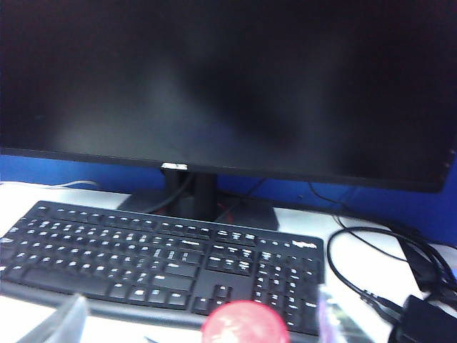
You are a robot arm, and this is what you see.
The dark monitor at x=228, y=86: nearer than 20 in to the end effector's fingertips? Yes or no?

Yes

